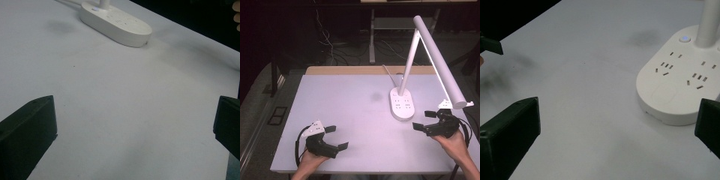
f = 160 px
In camera coordinates, the lit button at pixel (685, 38) has a depth of 9.5 in.
The spot at pixel (715, 165) lies at roughly 6.5 in from the camera.
When the spot at pixel (535, 121) and the spot at pixel (690, 34) are compared by camera distance, the farther is the spot at pixel (690, 34).
Looking at the spot at pixel (650, 125) and the spot at pixel (586, 89), the camera sits closer to the spot at pixel (650, 125).
